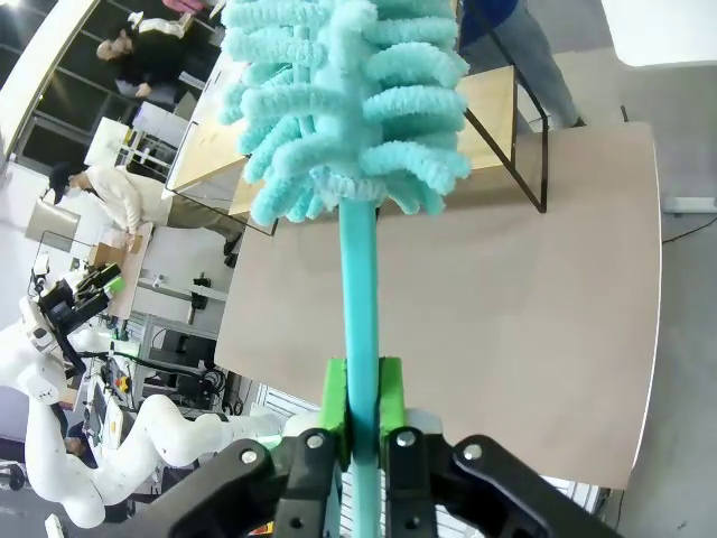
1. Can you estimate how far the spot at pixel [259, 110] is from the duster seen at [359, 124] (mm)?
25 millimeters
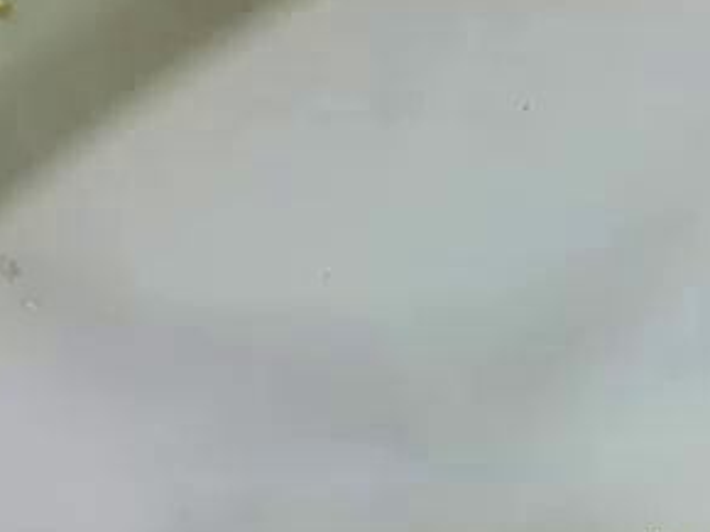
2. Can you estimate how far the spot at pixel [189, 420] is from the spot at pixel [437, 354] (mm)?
71 millimeters
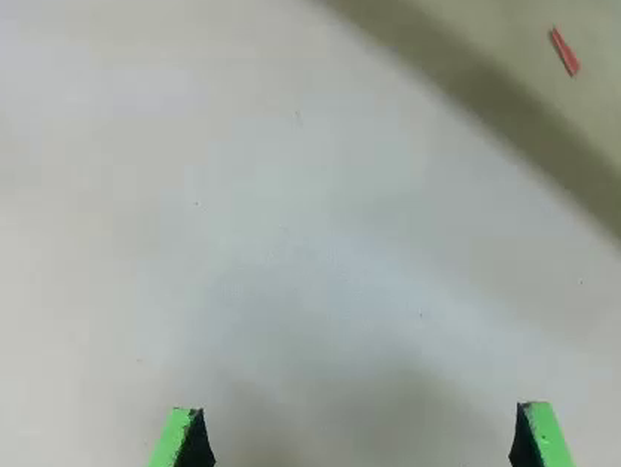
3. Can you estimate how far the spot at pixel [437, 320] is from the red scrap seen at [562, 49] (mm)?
172 millimeters
